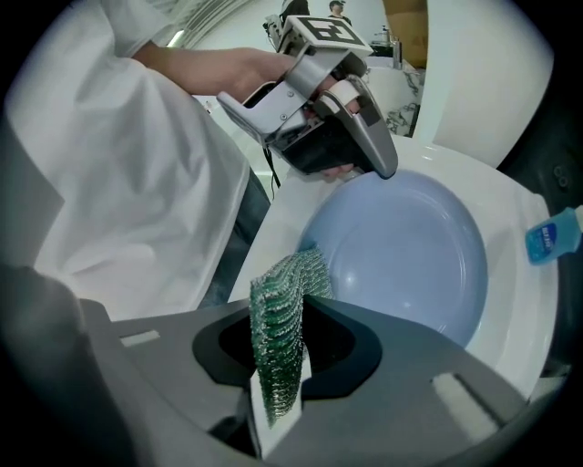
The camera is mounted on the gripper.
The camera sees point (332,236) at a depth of 14.7 centimetres.
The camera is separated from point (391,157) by 10.9 centimetres.
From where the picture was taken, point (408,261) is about 11.7 centimetres away.
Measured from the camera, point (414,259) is 11.5 centimetres away.
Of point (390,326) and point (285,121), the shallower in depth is point (390,326).
